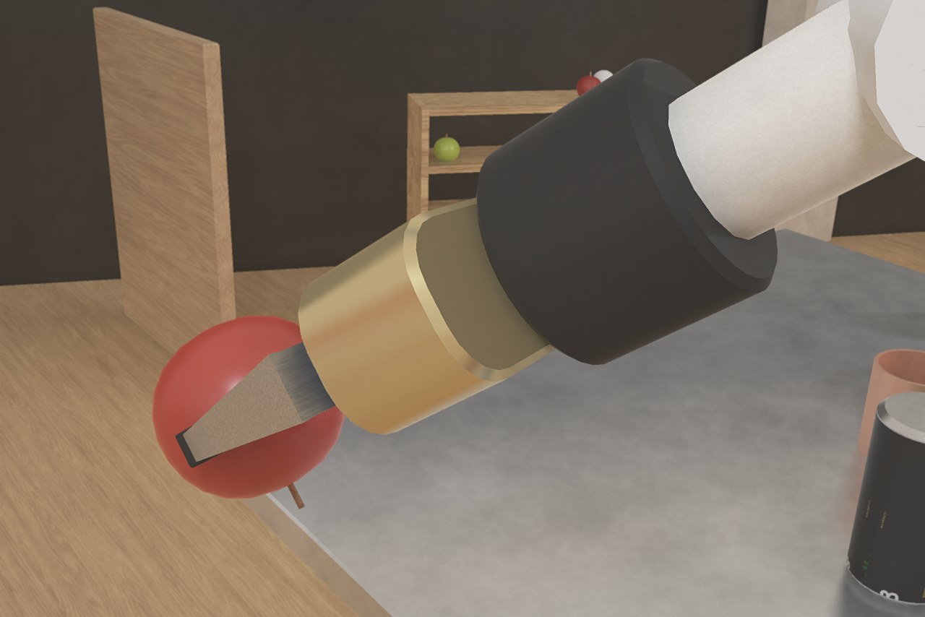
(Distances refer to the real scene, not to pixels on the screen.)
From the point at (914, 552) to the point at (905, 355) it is 24cm.
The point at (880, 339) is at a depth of 106cm.
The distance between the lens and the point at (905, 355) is 85cm.
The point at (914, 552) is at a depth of 65cm.
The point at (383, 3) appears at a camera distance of 316cm.
